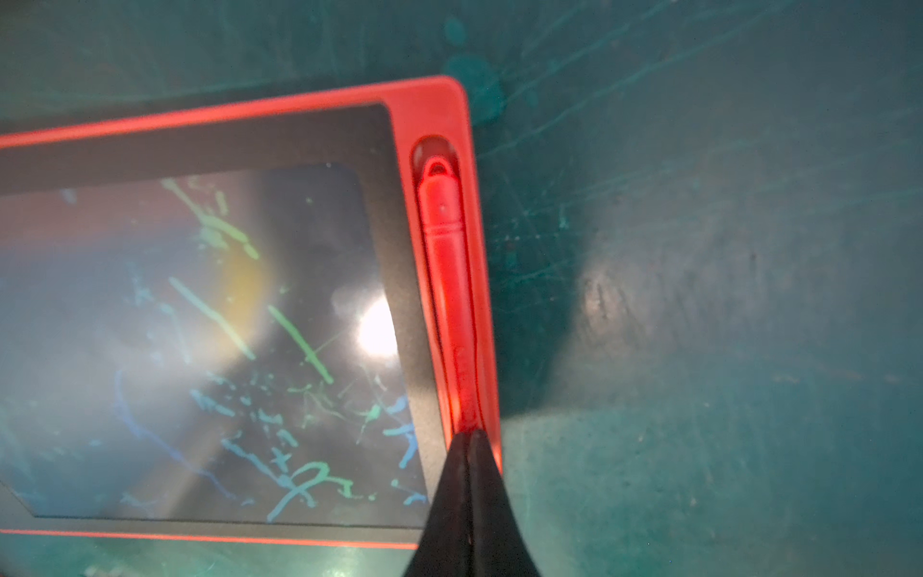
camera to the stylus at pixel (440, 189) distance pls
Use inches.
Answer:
2.7
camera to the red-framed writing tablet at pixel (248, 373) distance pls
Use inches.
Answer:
3.7
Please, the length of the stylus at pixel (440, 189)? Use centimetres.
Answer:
6.9
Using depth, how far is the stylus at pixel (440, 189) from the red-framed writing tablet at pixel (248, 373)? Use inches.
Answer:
3.1
